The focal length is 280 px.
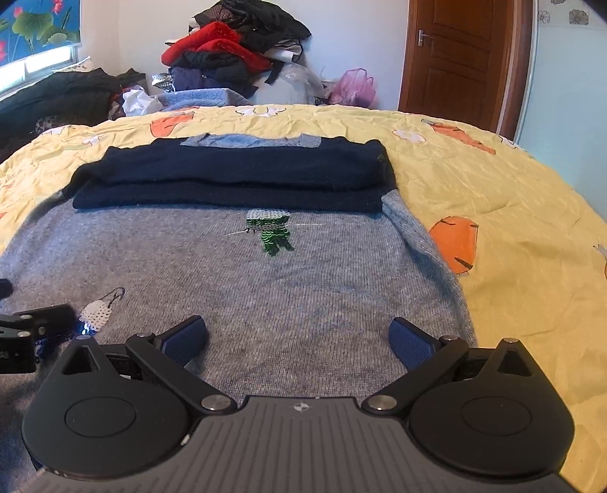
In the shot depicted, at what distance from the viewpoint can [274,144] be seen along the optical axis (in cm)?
34.2

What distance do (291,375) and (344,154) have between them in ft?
0.744

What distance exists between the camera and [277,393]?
0.382 feet

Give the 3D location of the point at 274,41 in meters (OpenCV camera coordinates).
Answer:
(-0.170, -1.359, 1.431)

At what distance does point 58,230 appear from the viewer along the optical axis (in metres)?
0.206

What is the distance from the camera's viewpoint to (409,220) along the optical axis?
0.635 ft

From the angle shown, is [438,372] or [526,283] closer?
[438,372]

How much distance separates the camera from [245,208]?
0.766 feet

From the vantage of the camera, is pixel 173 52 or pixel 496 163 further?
pixel 173 52

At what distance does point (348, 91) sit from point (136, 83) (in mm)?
1858

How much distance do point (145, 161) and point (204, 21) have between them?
1.792 meters

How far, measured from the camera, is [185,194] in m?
0.239

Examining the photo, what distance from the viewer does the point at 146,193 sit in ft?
0.784

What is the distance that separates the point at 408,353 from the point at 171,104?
0.983m

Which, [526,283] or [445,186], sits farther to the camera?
[445,186]

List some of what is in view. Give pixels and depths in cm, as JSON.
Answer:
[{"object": "navy sleeves", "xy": [235, 178], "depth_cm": 25.3}, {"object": "brown door", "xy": [458, 57], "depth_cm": 154.0}, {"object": "pink plastic bag", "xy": [352, 87], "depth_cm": 167.7}]

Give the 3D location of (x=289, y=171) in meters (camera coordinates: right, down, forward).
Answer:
(-0.011, -0.078, 0.261)

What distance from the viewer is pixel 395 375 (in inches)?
4.84
